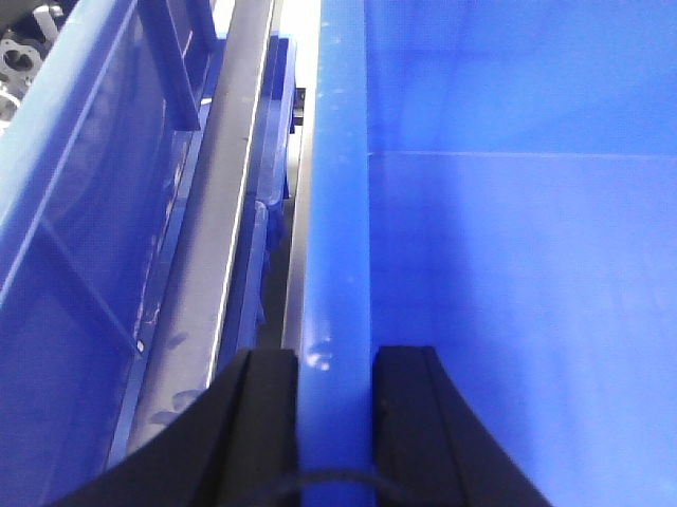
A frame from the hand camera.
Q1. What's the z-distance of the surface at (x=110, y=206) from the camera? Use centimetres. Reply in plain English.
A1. Relative to the camera, the surface at (x=110, y=206) sits at a depth of 25.9 centimeters.

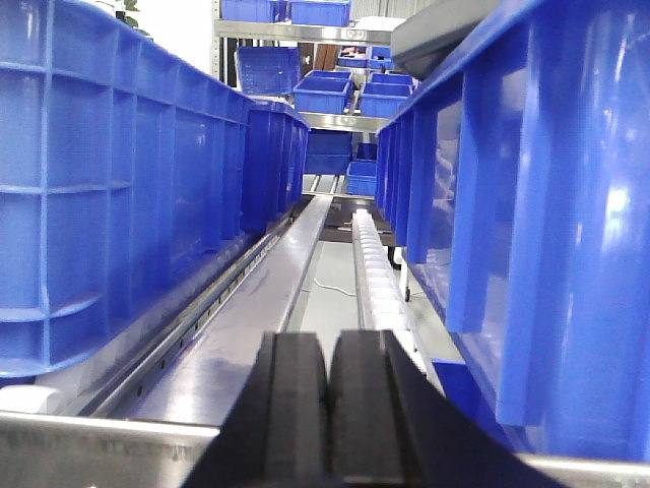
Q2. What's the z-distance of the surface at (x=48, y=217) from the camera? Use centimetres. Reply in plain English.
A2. Relative to the camera, the surface at (x=48, y=217) sits at a depth of 21.8 centimeters.

